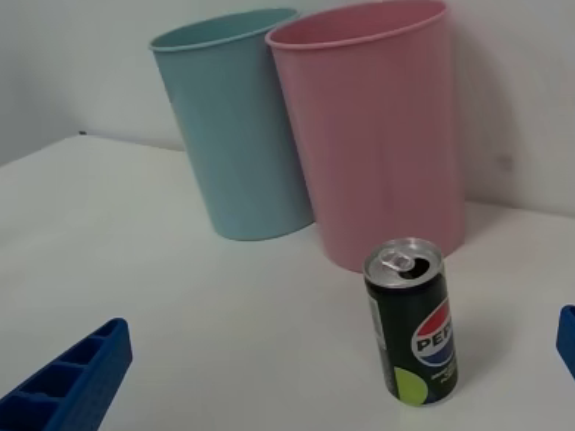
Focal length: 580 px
Query: Whats the length of the aluminum can at 413,322
(in m)
Result: 0.114
Query: Do you know how wide the aluminum can at 413,322 is in m?
Result: 0.051
Query: The aluminum can at 413,322 — depth in m?
Result: 0.361
